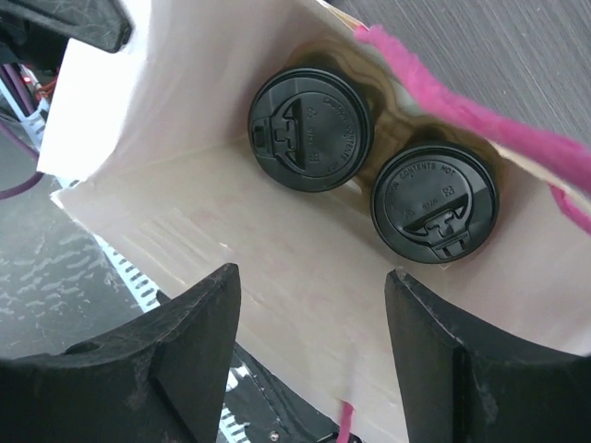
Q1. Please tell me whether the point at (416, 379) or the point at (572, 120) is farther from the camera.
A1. the point at (572, 120)

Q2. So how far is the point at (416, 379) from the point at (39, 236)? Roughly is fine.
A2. roughly 48 cm

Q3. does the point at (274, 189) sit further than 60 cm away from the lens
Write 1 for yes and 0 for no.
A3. 0

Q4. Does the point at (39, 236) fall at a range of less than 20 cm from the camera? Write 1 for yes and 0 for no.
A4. 0

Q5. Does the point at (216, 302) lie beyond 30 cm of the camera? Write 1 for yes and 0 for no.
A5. 0

